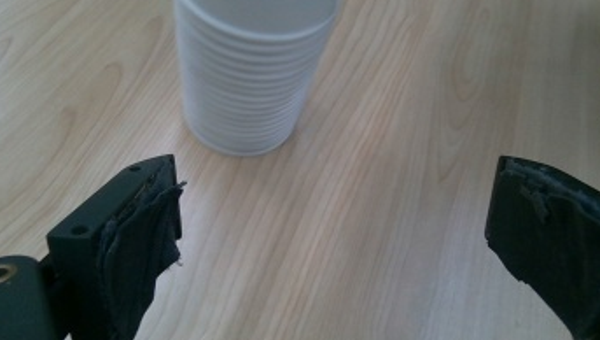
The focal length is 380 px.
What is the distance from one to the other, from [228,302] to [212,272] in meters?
0.017

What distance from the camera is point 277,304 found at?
0.194 m

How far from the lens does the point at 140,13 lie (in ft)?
0.865

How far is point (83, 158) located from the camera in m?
0.207

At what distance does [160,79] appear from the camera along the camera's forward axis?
24.2 cm

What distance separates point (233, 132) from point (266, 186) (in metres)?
0.038

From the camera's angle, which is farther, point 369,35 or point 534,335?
point 369,35

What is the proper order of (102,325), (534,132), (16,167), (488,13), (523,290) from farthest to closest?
1. (488,13)
2. (534,132)
3. (523,290)
4. (16,167)
5. (102,325)

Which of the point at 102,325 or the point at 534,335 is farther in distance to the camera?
the point at 534,335

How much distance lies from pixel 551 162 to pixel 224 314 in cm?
25.5

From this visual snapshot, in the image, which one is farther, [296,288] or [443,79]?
[443,79]

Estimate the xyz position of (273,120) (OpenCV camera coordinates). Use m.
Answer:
(-0.014, -0.027, 0.204)

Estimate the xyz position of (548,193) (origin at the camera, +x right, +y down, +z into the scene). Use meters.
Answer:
(0.048, 0.005, 0.073)

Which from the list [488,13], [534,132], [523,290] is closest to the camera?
[523,290]

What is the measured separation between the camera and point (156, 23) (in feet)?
0.860

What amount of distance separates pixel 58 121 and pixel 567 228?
23.9 cm

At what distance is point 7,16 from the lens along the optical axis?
23.9 cm

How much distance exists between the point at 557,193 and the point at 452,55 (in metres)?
0.272

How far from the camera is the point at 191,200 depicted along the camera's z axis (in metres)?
0.210

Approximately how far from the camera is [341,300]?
7.96 inches

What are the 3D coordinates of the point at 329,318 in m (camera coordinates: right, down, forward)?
(0.015, 0.077, 0.196)

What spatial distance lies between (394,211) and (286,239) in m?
0.071

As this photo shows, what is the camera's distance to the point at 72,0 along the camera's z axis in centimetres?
25.6
